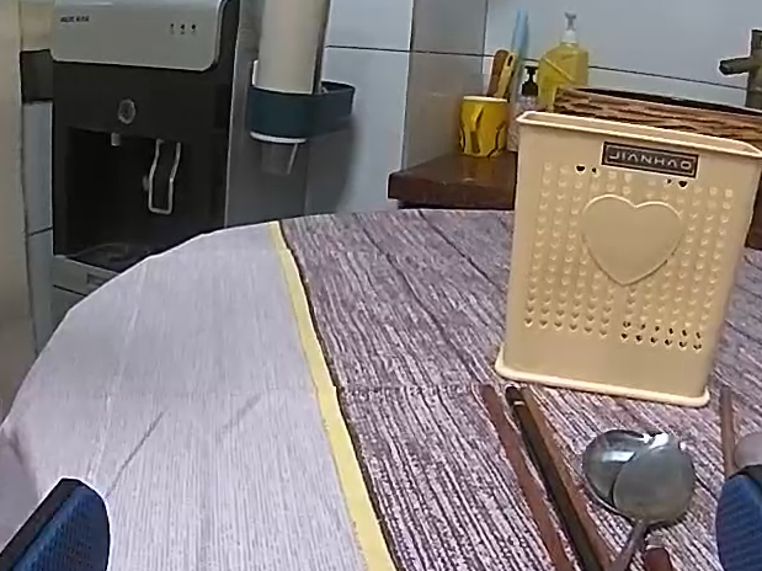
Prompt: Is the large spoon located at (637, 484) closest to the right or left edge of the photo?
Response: right

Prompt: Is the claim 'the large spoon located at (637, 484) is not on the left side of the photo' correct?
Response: yes

